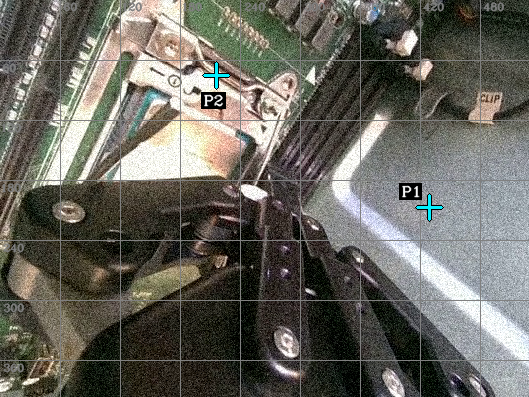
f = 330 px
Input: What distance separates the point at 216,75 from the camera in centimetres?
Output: approximately 11.4 cm
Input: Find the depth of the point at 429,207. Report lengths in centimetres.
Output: approximately 15.3 cm
